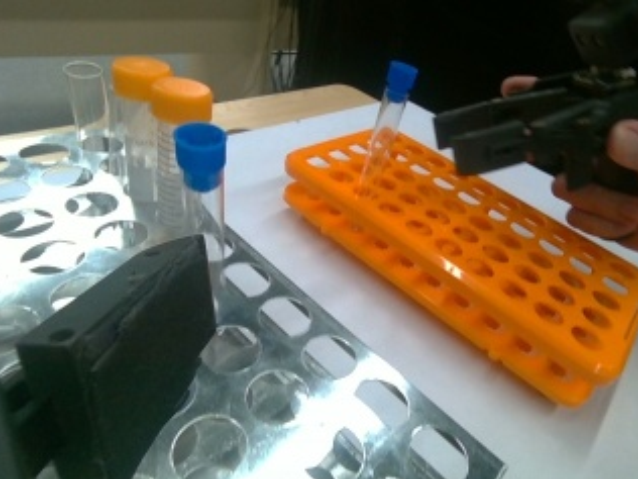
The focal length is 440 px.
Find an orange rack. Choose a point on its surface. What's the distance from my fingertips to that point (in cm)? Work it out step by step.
Where the fingertips would meet: pixel (420, 250), depth ≈ 11.2 cm
Orange rack: pixel (525, 288), depth ≈ 25.2 cm
Ahead = object depth − fingertip depth = 25.2 − 11.2 = 14.0 cm
Right of the fingertips ≈ 7.3 cm
Down from the fingertips ≈ 2.4 cm
Total distance = √(ahead² + right² + down²) = √(14.0² + 7.3² + 2.4²) = 16.0 cm
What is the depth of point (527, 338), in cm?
23.4
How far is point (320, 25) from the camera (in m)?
1.322
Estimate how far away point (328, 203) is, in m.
0.293
